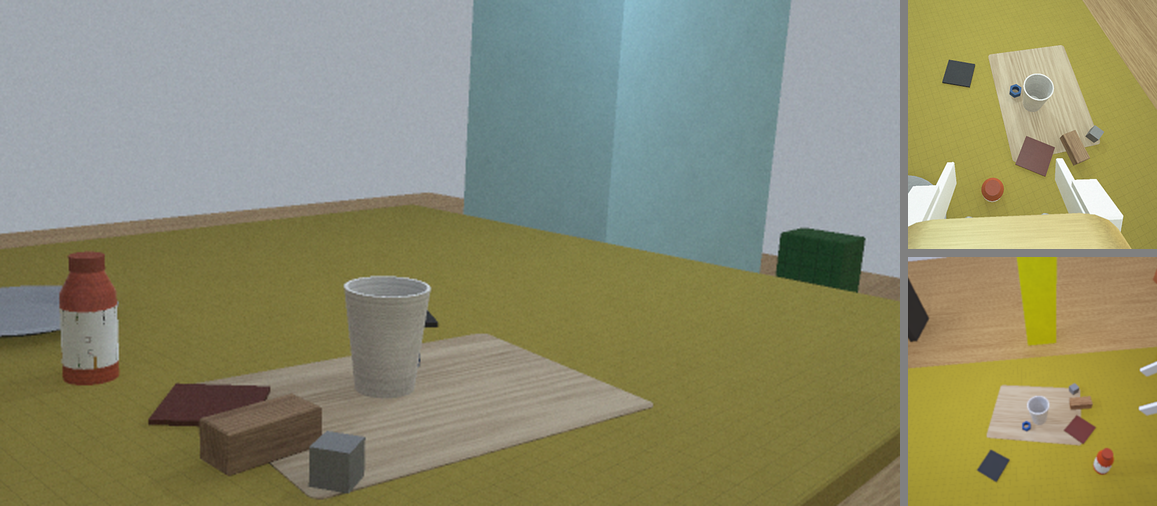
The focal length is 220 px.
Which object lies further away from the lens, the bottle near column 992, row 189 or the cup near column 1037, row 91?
The cup lies farther out.

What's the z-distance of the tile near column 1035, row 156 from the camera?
Maybe 57.9 cm.

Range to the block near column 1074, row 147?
Roughly 57.7 cm.

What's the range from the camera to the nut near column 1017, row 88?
It's about 63.8 cm away.

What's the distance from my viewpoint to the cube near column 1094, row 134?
60.4 cm from the camera.

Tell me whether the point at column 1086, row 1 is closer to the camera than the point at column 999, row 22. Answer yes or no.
no

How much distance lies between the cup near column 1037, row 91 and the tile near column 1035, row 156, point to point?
Estimated: 18.3 cm.

